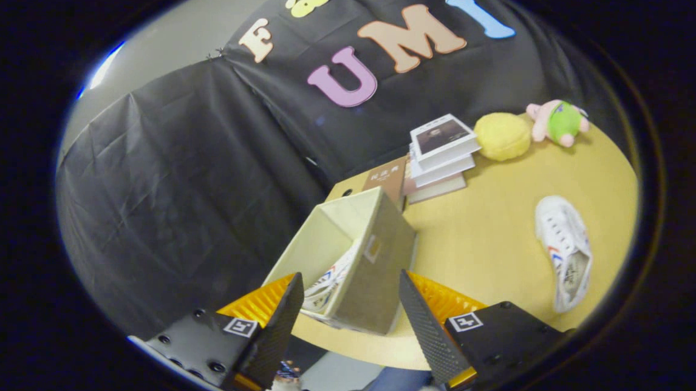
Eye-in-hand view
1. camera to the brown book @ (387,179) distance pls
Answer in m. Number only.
0.681
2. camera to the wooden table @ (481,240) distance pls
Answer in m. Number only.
0.323
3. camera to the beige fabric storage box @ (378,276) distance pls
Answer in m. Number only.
0.278
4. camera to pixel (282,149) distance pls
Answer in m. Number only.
1.074
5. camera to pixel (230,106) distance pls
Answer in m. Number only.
0.875
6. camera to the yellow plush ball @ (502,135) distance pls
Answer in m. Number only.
0.371
